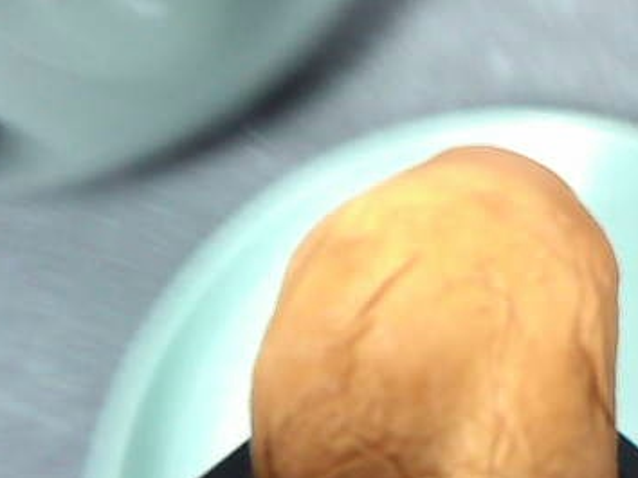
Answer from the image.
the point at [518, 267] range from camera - 96 mm
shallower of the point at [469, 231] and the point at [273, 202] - the point at [469, 231]
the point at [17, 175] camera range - 229 mm
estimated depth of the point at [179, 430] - 222 mm
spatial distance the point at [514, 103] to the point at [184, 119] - 93 mm
